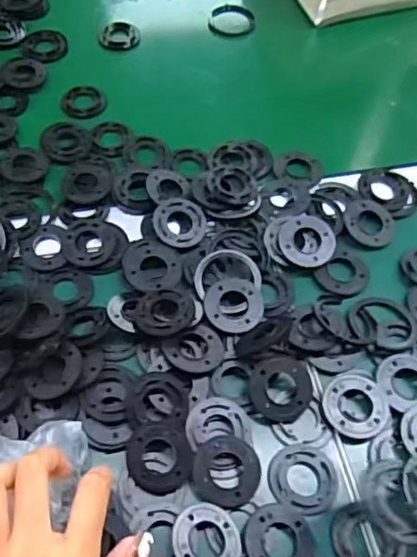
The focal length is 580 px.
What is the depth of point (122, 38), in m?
0.631
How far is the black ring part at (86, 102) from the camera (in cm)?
57.9
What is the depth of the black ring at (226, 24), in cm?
64.6
